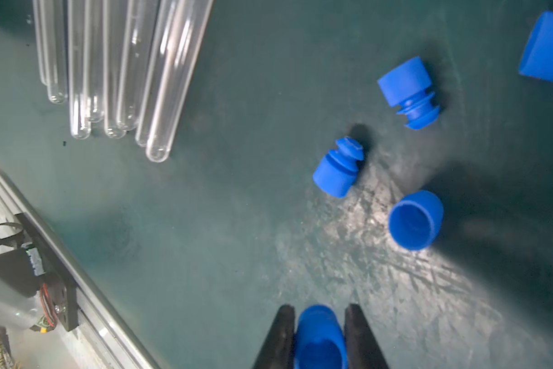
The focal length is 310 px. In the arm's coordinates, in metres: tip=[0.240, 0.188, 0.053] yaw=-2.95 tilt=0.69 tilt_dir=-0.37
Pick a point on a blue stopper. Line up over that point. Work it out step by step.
Blue stopper: pixel (319, 351)
Where the gripper would land: (377, 264)
Offset right in the image ~ 0.008 m, ignoring height (the point only appears left of the landing spot because of the viewpoint)
Offset up in the image ~ 0.001 m
Image right, in the arm's axes = (cos(yaw), sin(yaw)) = (cos(-2.95), sin(-2.95)) = (-0.982, -0.190)
Image up, in the arm's axes = (-sin(yaw), cos(yaw)) = (0.190, -0.982)
Move = offset right * image right + offset up * image up = 0.008 * (-0.982, -0.190) + 0.001 * (0.190, -0.982) = (-0.008, -0.003) m
Goal = tip + move = (0.240, 0.188) + (-0.008, -0.003) = (0.232, 0.185) m
Distance to move = sqrt((-0.008)**2 + (-0.003)**2) = 0.009 m
Already lined up (within 0.02 m)? 0.009 < 0.02, so yes
